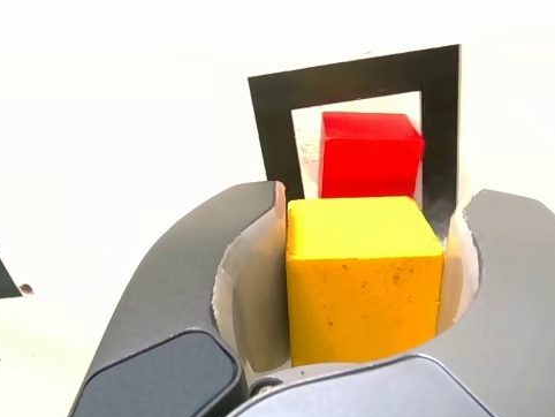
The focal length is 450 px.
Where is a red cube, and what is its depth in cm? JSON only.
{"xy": [370, 150], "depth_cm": 18.6}
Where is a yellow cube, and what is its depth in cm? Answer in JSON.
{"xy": [349, 288], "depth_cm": 11.1}
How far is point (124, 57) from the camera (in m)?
0.210
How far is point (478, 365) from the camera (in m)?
0.060
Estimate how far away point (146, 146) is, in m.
0.231
